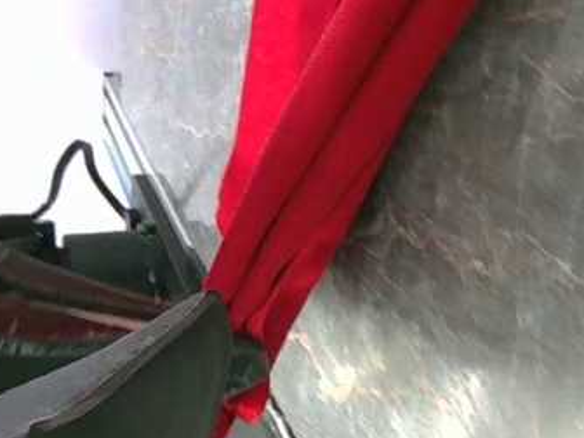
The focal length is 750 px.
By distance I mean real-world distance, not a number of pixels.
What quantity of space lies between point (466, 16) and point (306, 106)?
0.05m

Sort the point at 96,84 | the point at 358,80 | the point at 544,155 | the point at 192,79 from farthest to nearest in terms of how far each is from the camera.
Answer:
the point at 96,84, the point at 192,79, the point at 358,80, the point at 544,155

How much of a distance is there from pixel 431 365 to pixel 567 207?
79mm

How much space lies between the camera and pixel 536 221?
171mm

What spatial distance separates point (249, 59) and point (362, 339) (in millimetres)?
125

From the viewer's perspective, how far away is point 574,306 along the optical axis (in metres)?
0.16

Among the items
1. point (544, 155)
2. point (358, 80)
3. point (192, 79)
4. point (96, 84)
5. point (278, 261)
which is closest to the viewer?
point (544, 155)

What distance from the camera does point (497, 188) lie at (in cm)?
18.6

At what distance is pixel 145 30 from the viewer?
589 mm

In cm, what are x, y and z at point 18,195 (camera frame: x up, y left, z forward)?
(2.4, 27.0, 82.1)

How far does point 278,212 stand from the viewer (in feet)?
0.69

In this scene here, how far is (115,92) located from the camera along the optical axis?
29.21 inches

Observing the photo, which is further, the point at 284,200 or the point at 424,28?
the point at 284,200

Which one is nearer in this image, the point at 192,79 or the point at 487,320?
the point at 487,320

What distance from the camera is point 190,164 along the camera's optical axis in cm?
48.7

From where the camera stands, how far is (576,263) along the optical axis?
0.521 ft

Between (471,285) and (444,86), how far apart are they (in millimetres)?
56

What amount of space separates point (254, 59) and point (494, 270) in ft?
0.52

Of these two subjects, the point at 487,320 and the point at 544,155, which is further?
the point at 487,320

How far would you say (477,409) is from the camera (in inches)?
7.85

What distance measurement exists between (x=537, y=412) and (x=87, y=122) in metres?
0.70

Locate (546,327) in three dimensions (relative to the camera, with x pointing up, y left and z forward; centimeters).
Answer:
(-2.6, -6.0, 17.0)

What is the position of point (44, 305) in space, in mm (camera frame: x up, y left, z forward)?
(-20, 57, 191)
